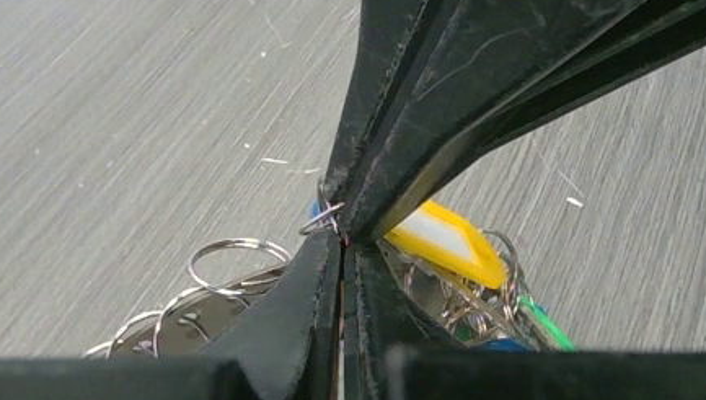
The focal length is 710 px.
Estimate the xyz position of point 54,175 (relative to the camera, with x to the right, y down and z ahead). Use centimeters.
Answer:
(-19.1, -1.6, 44.9)

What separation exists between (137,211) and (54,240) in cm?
5.1

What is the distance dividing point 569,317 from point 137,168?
0.882 ft

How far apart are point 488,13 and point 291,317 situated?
47 mm

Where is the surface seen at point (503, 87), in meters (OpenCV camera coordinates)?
(0.019, -0.014, 0.087)

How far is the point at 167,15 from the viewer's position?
544mm

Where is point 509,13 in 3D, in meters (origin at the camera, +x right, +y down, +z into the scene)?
(0.018, -0.021, 0.079)

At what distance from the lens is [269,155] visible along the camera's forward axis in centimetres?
41.7

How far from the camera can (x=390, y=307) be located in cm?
10.0

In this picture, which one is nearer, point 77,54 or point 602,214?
point 602,214

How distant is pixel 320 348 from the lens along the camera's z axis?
86mm

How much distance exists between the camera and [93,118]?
47.7 cm

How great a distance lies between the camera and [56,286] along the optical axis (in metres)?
0.388

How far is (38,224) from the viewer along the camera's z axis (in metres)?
0.423

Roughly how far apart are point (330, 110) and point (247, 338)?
0.352 metres

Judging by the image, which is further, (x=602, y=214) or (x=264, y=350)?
(x=602, y=214)

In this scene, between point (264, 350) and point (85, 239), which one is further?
point (85, 239)

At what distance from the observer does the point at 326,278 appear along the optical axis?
0.370 feet

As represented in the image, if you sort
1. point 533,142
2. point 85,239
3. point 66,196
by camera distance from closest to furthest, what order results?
point 533,142, point 85,239, point 66,196

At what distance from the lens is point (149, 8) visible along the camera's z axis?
1.817 feet

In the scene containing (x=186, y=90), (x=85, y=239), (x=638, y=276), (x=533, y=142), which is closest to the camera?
(x=638, y=276)

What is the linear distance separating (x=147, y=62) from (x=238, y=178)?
6.07 inches

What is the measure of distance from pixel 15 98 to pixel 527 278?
0.394 metres
